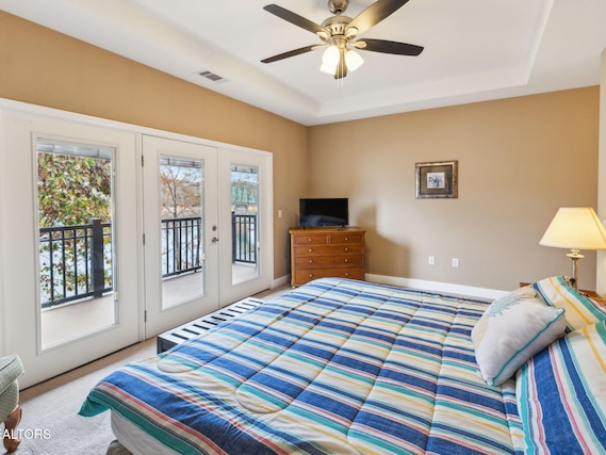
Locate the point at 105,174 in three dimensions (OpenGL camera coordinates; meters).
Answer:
(-1.70, 0.46, -2.74)

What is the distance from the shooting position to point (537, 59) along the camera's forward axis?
9.92 feet

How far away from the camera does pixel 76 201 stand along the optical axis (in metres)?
2.54

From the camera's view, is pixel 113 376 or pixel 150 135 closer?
pixel 113 376

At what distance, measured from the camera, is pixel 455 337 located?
1.71 metres

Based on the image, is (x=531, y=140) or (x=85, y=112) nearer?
(x=85, y=112)

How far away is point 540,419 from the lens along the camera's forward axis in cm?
97

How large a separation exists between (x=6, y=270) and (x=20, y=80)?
4.29 ft

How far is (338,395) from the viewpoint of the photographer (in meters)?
1.21

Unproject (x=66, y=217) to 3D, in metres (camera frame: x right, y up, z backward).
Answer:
(-1.86, 0.08, -2.50)

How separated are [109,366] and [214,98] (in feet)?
9.56

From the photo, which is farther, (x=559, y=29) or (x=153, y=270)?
(x=153, y=270)

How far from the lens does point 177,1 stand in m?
2.37

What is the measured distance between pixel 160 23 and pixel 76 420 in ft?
9.58

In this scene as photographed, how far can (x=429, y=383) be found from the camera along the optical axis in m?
1.30

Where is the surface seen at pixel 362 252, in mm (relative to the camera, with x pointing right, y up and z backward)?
(856, -353, -4696)

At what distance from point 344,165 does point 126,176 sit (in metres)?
3.35

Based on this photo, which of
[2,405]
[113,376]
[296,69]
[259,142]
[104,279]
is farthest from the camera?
[259,142]

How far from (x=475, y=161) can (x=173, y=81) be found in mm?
3803

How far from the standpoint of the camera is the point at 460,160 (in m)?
4.42

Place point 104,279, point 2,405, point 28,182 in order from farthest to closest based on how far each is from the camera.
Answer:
point 104,279
point 28,182
point 2,405

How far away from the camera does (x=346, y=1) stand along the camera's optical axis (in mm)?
2354

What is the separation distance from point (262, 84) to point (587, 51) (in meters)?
3.05
